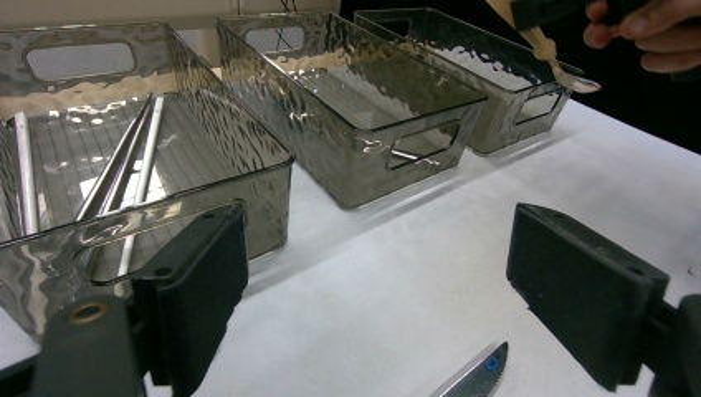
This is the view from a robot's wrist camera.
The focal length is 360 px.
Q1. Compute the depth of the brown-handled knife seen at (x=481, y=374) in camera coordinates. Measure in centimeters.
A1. 20.1 centimetres

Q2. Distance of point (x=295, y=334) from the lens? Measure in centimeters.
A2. 21.0 centimetres

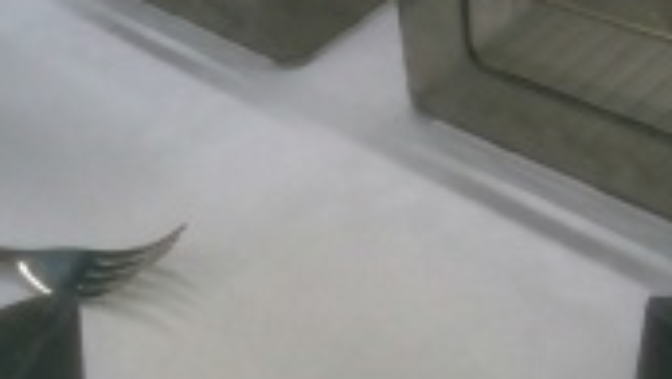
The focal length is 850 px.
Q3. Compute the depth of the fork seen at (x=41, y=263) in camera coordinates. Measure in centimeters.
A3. 28.5 centimetres

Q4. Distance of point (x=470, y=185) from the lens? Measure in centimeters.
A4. 28.6 centimetres

